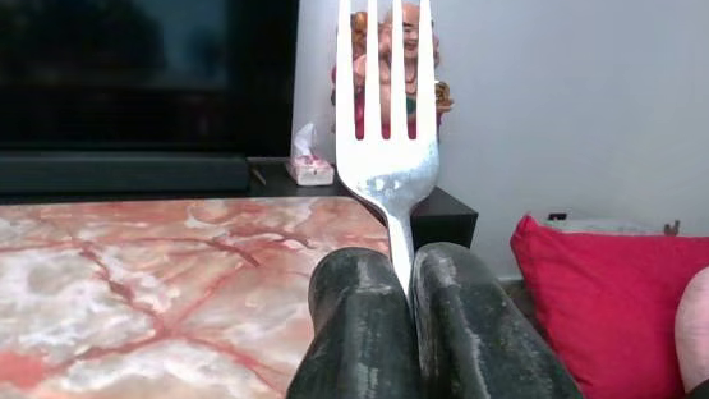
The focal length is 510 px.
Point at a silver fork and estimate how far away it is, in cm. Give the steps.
Location: (391, 172)
Endpoints: (336, 140), (436, 140)
Apparent size = 436 − 336 = 100 px
Physical size ≈ 2.4 cm
Depth = focal length × physical size / apparent size = 510 × 2.4 / 100 = 12.2 cm
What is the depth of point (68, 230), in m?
0.595
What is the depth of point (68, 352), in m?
0.394
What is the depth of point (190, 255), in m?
0.562
